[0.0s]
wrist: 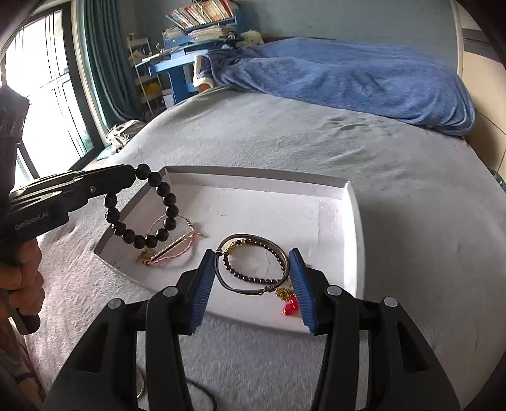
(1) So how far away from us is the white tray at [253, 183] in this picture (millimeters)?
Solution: 279 mm
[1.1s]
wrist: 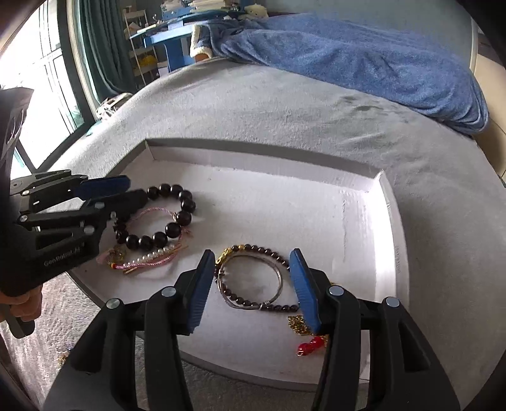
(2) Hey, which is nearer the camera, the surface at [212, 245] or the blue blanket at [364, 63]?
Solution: the surface at [212, 245]
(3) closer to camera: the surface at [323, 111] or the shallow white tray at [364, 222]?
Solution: the shallow white tray at [364, 222]
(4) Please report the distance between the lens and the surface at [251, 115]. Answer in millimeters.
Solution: 321 mm
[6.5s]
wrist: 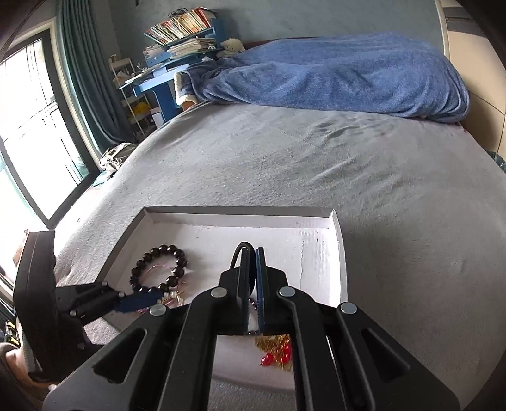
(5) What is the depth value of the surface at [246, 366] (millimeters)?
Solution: 136 mm
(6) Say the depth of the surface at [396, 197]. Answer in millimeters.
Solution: 251 mm
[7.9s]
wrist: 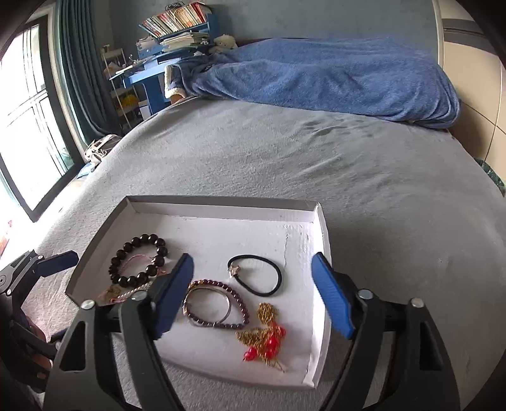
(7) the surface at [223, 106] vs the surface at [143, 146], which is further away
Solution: the surface at [223, 106]
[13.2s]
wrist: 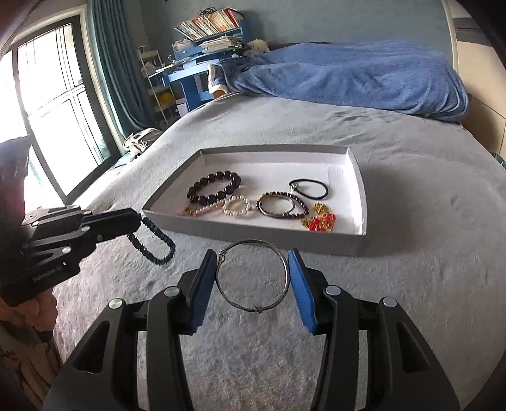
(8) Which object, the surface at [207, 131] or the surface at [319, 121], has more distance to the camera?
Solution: the surface at [207, 131]
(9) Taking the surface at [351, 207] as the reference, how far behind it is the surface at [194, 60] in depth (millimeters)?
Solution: 935 mm
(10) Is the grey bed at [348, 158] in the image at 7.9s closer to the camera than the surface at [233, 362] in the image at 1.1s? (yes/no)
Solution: no
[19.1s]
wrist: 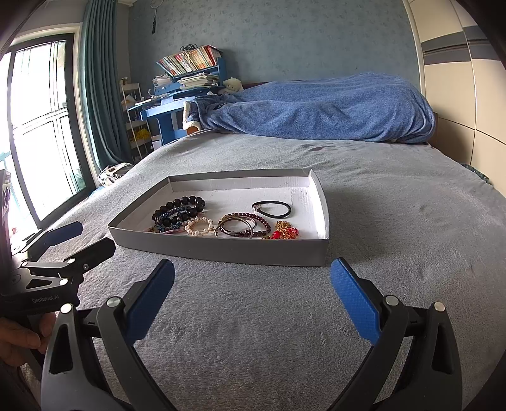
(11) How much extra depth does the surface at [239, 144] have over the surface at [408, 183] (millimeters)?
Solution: 431 mm
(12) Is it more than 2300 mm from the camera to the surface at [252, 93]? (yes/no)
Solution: no
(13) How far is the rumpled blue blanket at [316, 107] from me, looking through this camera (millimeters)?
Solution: 825 mm
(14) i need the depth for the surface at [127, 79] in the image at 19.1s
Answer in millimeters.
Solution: 1541 mm
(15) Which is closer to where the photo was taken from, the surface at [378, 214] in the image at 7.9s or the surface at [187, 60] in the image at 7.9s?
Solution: the surface at [378, 214] in the image at 7.9s
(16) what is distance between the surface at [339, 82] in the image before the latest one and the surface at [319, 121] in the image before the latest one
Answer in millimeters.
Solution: 412 mm
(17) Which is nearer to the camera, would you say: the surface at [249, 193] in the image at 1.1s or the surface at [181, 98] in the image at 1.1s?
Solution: the surface at [249, 193] in the image at 1.1s
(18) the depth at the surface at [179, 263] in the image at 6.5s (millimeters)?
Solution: 227 mm
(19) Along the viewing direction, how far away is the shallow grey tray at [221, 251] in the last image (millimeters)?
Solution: 198 mm
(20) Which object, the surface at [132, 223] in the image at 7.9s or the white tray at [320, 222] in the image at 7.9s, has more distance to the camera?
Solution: the surface at [132, 223] in the image at 7.9s
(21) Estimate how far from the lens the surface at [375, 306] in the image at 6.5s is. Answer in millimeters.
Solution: 152 mm
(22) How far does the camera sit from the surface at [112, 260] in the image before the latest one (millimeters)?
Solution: 237 mm
